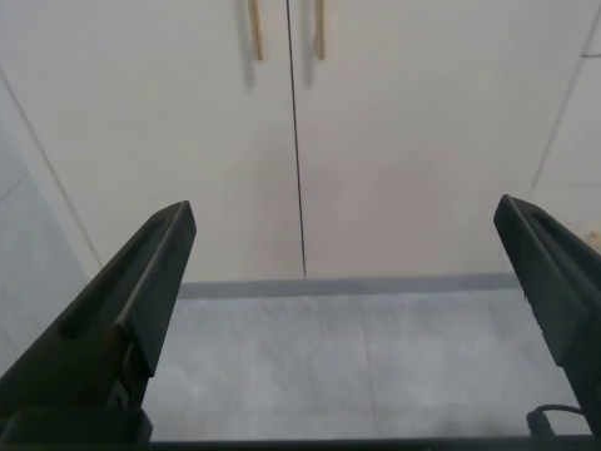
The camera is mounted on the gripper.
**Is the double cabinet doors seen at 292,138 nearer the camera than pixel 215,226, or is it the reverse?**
the double cabinet doors seen at 292,138

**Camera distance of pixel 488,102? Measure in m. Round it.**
approximately 0.61 metres

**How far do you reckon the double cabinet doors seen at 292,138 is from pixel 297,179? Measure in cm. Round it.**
approximately 8 centimetres

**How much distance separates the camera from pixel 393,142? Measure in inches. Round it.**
approximately 26 inches

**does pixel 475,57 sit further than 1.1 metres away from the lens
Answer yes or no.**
no

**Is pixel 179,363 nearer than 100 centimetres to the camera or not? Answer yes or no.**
yes

